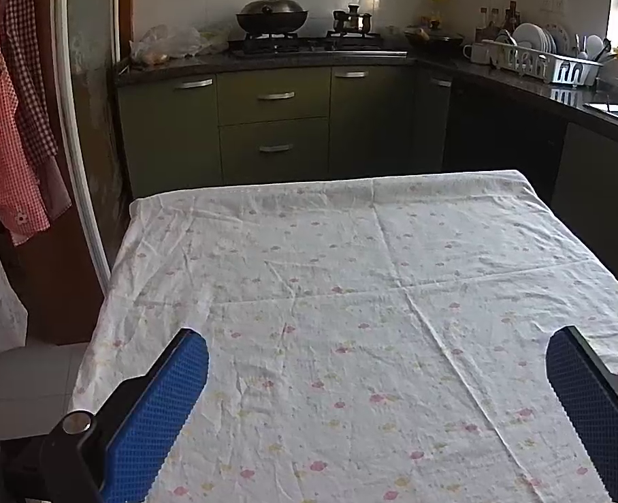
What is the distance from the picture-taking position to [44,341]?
1.29 m

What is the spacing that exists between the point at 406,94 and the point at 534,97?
2.398ft

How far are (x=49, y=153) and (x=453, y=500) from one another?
43.91 inches

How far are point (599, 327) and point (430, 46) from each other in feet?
5.69

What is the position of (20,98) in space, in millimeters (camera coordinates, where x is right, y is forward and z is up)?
(-754, 830, 360)

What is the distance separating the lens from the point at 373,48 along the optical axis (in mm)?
1708

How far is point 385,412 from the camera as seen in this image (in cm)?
30.1

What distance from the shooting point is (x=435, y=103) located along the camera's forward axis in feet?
5.13

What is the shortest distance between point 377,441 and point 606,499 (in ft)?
0.58

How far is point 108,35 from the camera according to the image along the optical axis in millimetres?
1338

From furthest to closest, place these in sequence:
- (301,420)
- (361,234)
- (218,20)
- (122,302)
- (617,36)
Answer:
1. (218,20)
2. (617,36)
3. (361,234)
4. (122,302)
5. (301,420)

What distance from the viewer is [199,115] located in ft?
5.04

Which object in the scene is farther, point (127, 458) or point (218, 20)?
point (218, 20)

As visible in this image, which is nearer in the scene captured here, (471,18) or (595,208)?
(595,208)

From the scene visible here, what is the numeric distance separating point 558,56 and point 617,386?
150.0cm

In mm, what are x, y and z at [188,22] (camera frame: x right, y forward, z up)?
(-615, 1732, 1067)

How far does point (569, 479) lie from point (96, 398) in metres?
0.37

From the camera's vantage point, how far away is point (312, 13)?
1860 mm

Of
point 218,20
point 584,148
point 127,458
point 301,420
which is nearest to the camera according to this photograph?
point 127,458

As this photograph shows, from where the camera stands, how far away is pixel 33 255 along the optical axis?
107.6 centimetres

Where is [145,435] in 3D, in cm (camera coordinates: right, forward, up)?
(-3.7, 8.2, -4.1)

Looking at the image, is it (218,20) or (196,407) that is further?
(218,20)

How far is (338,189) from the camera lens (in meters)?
0.59
